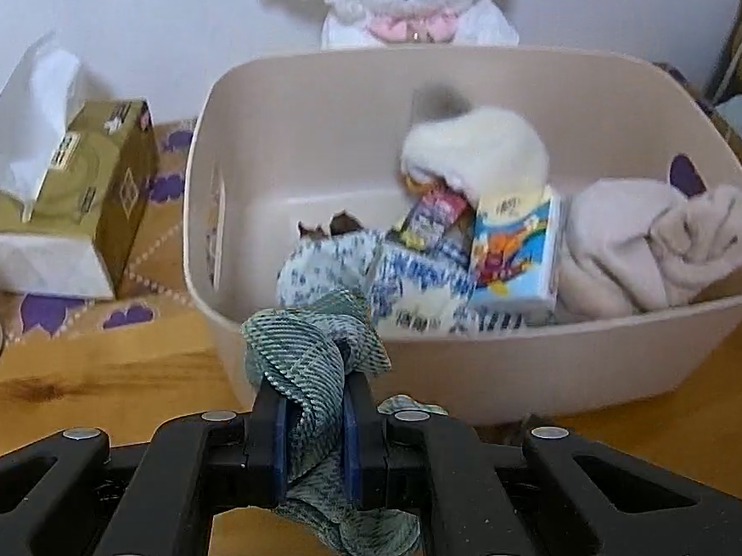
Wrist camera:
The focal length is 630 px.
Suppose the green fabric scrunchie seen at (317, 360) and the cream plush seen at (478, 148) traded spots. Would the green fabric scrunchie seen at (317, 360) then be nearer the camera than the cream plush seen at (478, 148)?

no

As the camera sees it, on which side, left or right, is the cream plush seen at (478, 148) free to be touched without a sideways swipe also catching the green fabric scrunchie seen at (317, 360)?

right

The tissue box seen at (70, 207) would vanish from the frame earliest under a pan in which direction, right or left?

right

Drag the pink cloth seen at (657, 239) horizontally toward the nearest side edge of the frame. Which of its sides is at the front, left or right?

right

